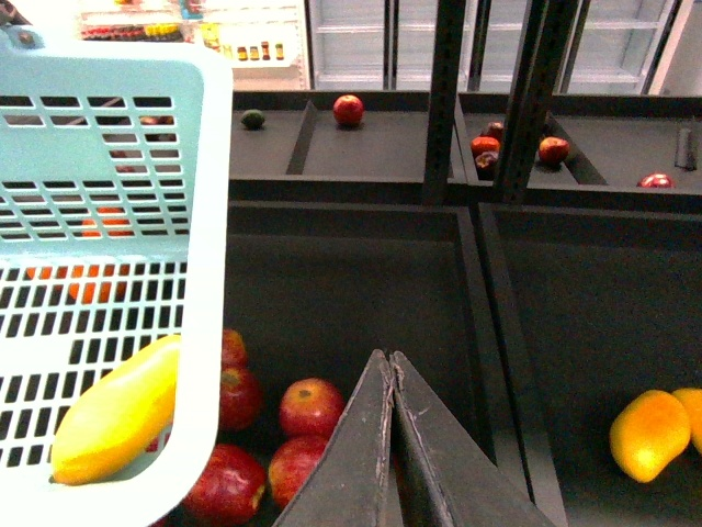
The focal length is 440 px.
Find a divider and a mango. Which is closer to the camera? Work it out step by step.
Divider: at (499, 363), depth ≈ 57.4 cm
Mango: at (115, 412), depth ≈ 28.7 cm
Comparison: 28.7 < 57.4
Closer: mango
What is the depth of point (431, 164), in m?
0.815
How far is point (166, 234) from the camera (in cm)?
41.9
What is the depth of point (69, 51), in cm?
27.4
